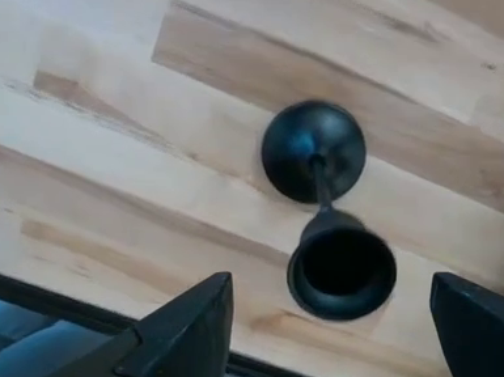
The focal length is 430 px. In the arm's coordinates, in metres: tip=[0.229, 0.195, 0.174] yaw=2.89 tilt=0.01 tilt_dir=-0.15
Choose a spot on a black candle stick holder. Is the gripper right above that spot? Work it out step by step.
Black candle stick holder: pixel (342, 266)
Spot straight below the gripper: (335, 247)
Error right in the image ~ 0.003 m
Error up in the image ~ -0.007 m
Image right, in the arm's axes = (cos(yaw), sin(yaw)) = (cos(2.89), sin(2.89)) = (-0.969, 0.249)
Image up, in the arm's axes = (-sin(yaw), cos(yaw)) = (-0.249, -0.969)
Move = error right * image right + error up * image up = 0.003 * (-0.969, 0.249) + (-0.007) * (-0.249, -0.969) = (-0.001, 0.008) m
Target = tip + move = (0.229, 0.195) + (-0.001, 0.008) = (0.228, 0.203) m
Length of the move = sqrt((-0.001)**2 + 0.008**2) = 0.008 m
Lined up (within 0.02 m)? 0.008 < 0.02, so yes
